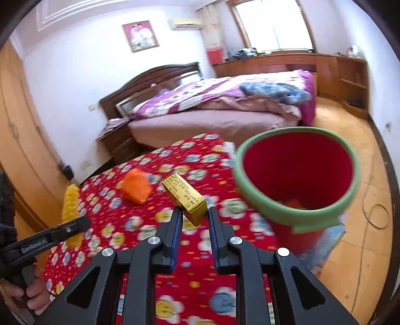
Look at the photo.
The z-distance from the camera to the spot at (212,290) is 137 mm.
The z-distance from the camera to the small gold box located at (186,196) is 115 mm.
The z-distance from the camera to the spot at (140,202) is 303 mm.
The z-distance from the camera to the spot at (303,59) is 1627 mm.
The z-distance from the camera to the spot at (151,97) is 2186 mm.
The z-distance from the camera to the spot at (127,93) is 1981 mm.
